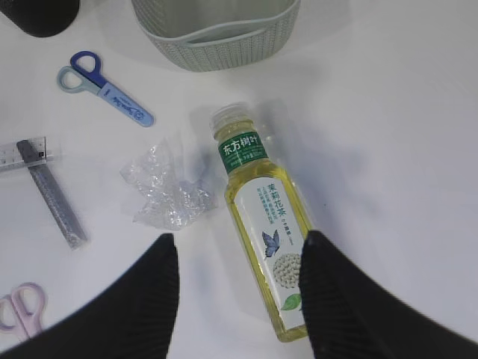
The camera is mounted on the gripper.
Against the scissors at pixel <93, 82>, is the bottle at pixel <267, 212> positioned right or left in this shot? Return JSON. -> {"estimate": "right"}
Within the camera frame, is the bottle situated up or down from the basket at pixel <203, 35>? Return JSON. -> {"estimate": "down"}
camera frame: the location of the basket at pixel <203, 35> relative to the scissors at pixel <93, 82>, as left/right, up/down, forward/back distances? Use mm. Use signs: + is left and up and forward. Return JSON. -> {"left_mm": -130, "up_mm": 16, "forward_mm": -102}
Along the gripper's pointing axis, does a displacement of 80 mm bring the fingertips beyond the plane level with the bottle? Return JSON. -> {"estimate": false}
